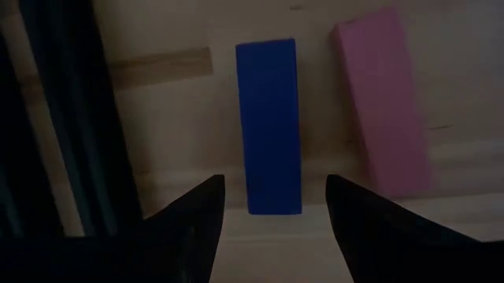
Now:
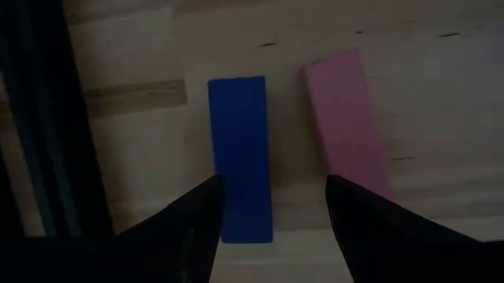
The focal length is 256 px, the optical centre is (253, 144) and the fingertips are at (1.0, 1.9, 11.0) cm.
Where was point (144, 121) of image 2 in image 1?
[169, 92]
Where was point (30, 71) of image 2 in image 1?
[57, 44]
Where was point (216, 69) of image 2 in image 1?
[242, 33]
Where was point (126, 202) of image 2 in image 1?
[150, 174]
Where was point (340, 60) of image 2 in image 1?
[376, 18]
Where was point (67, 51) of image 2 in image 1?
[92, 22]
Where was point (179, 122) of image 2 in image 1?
[205, 92]
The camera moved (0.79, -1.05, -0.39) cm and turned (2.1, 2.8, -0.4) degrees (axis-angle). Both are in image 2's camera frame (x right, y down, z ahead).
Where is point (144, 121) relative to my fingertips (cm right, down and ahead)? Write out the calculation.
Match in image 1: (169, 92)
Lens distortion: small
Corrected for the turn = (169, 92) rotated by (-2.1, -2.8, 0.4) degrees = (156, 100)
Shift in y = 100 - 121 = -21 px
Pixels from centre = 100 - 144 = -44 px
Depth = (focal length * move down - pixels from centre * move ahead) / shift = (256 * (-1.05) - (-44) * (-0.39)) / (-21) = (-268.8 - 17.16) / (-21) = -285.96 / (-21) = 13.6 cm
Right of the camera = (x - centre x) * depth / focal length = (144 - 253) * 13.6 / 256 = -5.8 cm
Down from the camera = (y - centre y) * depth / focal length = (121 - 144) * 13.6 / 256 = -1.2 cm
Offset = (right, down, depth) - fingertips = (-5.8, -1.2, 13.6) - (1.0, 1.9, 11.0) = (-6.8, -3.1, 2.6) cm
If I closed now, would that point be between the fingertips? no
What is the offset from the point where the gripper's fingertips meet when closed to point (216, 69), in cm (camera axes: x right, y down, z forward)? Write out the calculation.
Match in image 1: (242, 33)
Lens distortion: small
Corrected for the turn = (242, 33) rotated by (-2.1, -2.8, 0.4) degrees = (230, 44)
Shift in y = 44 - 69 = -25 px
Pixels from centre = 44 - 144 = -100 px
Depth = (focal length * move down - pixels from centre * move ahead) / shift = (256 * (-1.05) - (-100) * (-0.39)) / (-25) = (-268.8 - 39) / (-25) = -307.8 / (-25) = 12.3 cm
Right of the camera = (x - centre x) * depth / focal length = (216 - 253) * 12.3 / 256 = -1.8 cm
Down from the camera = (y - centre y) * depth / focal length = (69 - 144) * 12.3 / 256 = -3.6 cm
Offset = (right, down, depth) - fingertips = (-1.8, -3.6, 12.3) - (1.0, 1.9, 11.0) = (-2.8, -5.5, 1.3) cm
If I closed now, would that point be between the fingertips? no
